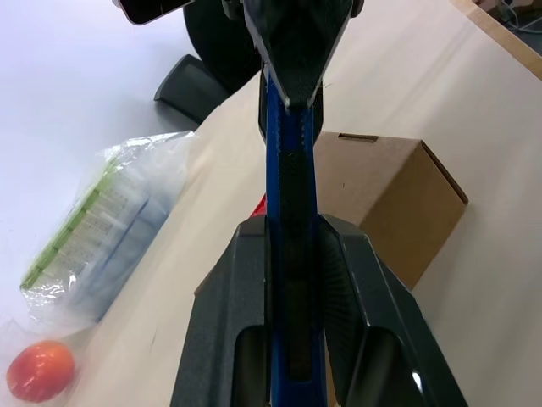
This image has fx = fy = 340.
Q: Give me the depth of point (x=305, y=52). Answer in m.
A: Estimated at 0.093m.
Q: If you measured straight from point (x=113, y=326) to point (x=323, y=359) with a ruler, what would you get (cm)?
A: Around 50.3cm.
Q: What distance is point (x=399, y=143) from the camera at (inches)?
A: 6.7in.
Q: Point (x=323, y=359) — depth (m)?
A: The camera is 0.079m from point (x=323, y=359).
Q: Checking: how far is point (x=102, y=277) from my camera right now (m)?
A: Its depth is about 0.531m.
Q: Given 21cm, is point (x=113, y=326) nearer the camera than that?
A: no
